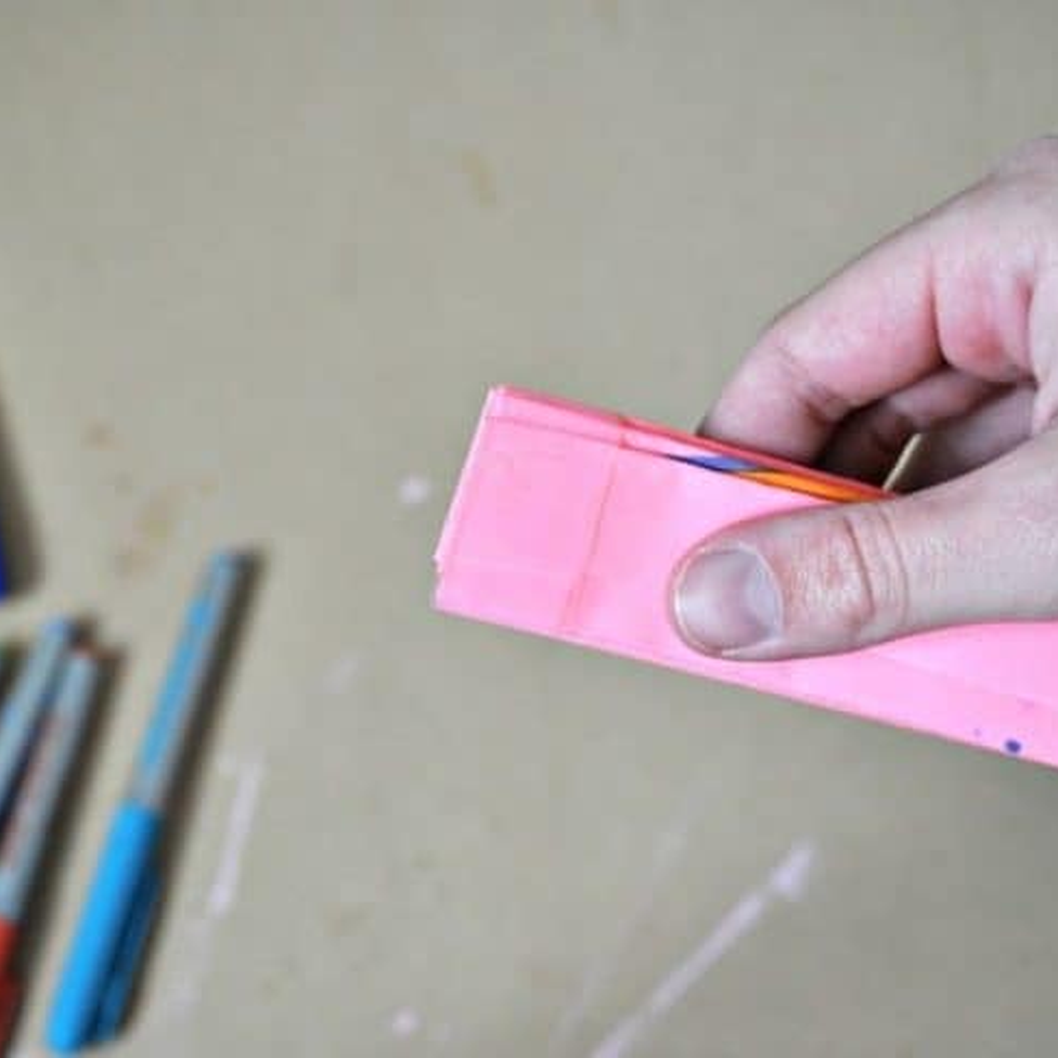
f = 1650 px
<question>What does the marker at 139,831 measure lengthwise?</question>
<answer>approximately 14cm</answer>
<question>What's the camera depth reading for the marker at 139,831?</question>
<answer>approximately 45cm</answer>
